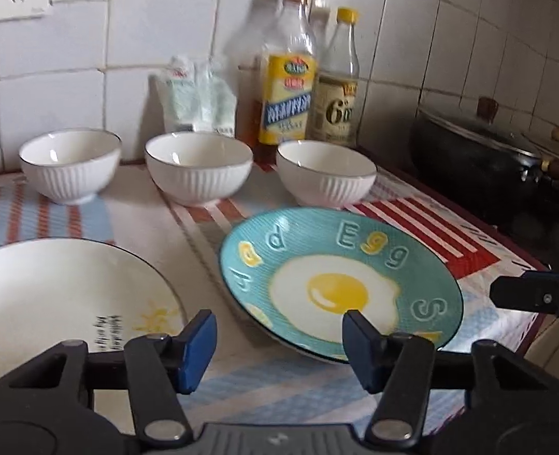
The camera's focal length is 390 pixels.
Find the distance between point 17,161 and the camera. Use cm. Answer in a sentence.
Point 17,161 lies at roughly 43.7cm from the camera.

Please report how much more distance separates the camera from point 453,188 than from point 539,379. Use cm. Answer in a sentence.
The depth gap between point 539,379 and the farther point 453,188 is 51.5cm.

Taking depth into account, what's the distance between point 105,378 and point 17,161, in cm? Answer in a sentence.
The 3D distance between point 105,378 and point 17,161 comes to 48.7cm.

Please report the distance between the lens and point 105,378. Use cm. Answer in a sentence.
The z-distance from the camera to point 105,378 is 8.8cm.

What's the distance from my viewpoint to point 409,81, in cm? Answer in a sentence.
Relative to the camera, point 409,81 sits at a depth of 71.0cm.

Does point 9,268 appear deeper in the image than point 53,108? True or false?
False.

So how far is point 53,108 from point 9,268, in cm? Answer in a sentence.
distance from point 53,108 to point 9,268 is roughly 28.1cm

